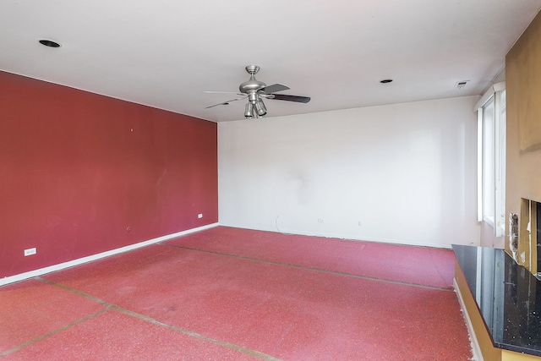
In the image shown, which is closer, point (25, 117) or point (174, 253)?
point (25, 117)

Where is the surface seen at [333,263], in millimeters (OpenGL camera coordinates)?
(909, -1196, -4016)

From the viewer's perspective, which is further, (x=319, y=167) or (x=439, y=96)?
(x=319, y=167)

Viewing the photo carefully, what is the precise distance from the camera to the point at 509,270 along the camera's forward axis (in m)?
2.38

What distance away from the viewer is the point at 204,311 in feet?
8.77

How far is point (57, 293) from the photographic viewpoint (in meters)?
3.05

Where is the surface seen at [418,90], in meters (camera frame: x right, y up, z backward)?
(2.19, 1.33, -4.10)

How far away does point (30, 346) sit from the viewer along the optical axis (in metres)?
2.14

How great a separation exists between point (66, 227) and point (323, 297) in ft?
11.8

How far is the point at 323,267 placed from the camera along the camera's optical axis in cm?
385

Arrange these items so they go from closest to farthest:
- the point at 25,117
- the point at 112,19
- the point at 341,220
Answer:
the point at 112,19 → the point at 25,117 → the point at 341,220

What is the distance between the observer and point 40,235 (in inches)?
143

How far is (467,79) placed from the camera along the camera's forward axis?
365 centimetres

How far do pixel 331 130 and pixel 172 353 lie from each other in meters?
4.52

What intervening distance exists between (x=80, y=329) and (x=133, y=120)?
134 inches

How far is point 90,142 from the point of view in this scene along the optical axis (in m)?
4.17

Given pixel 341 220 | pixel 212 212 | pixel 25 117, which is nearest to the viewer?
pixel 25 117

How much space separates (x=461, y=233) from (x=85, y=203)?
19.5ft

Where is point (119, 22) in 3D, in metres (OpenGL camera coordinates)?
(-1.19, 1.25, -2.19)

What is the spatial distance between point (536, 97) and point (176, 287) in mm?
3797

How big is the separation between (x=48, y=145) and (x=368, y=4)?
13.5ft

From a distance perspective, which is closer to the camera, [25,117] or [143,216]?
[25,117]

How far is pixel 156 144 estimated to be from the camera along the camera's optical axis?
205 inches
